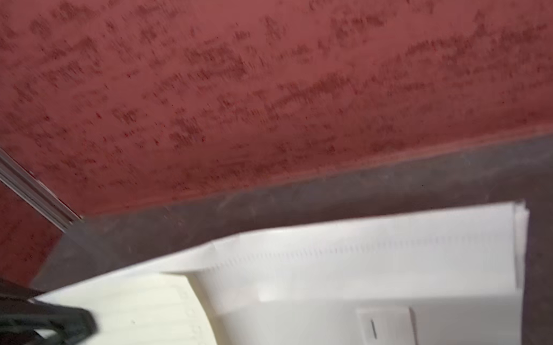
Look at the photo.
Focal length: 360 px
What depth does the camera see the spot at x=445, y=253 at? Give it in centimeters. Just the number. 15.3
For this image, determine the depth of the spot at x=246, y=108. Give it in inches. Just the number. 21.7
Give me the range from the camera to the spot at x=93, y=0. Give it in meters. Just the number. 0.494
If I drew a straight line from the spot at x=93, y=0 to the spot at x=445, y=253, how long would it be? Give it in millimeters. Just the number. 512
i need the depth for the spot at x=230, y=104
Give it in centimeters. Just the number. 55.1
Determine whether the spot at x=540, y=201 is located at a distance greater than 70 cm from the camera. no
